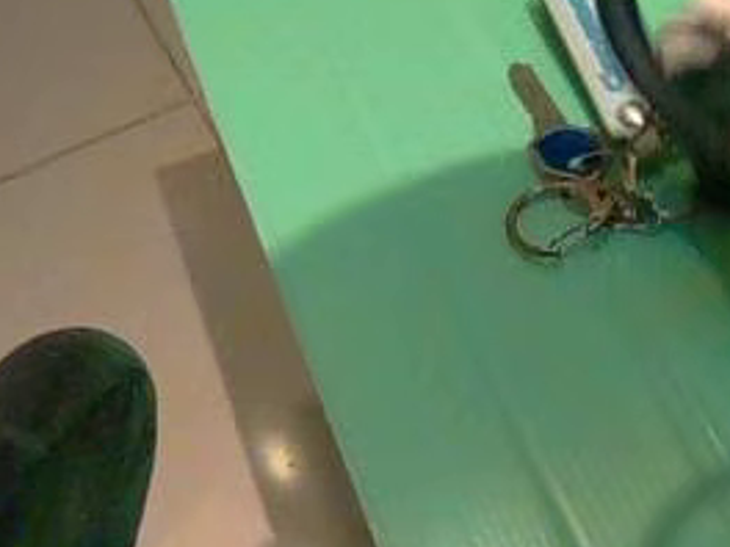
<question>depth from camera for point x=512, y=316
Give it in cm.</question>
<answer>Approximately 26 centimetres</answer>
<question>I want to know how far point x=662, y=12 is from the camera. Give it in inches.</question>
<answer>Approximately 12 inches</answer>
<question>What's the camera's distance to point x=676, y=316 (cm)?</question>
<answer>Approximately 25 centimetres</answer>
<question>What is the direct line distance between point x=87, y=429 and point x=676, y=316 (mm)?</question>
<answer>Approximately 192 millimetres</answer>
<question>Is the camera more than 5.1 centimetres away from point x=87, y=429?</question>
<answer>Yes</answer>
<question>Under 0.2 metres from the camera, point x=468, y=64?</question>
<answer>No</answer>
